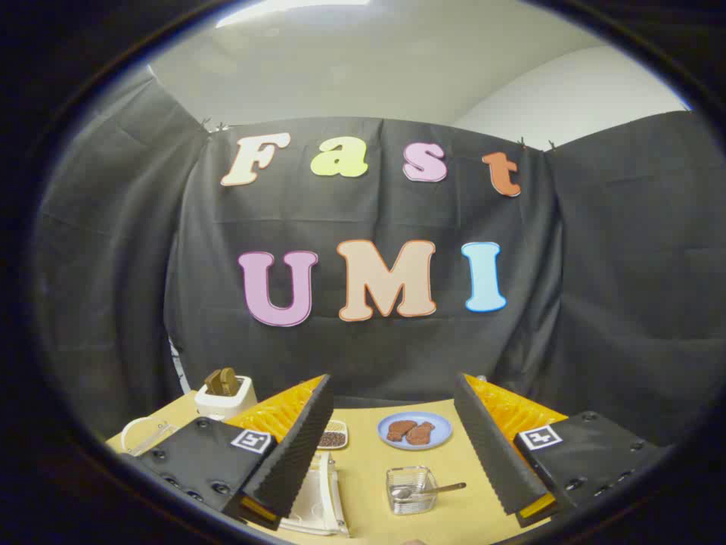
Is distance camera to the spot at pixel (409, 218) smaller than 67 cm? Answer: No.
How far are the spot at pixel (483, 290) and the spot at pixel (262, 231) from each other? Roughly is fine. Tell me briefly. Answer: 95 cm
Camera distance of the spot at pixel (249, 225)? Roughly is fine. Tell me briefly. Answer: It's about 96 cm away.
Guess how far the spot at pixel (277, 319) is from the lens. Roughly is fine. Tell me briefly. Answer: 92 cm from the camera.
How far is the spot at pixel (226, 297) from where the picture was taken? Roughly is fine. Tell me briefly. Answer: Estimated at 92 cm.
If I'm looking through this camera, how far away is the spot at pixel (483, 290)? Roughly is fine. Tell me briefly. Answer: Roughly 92 cm.
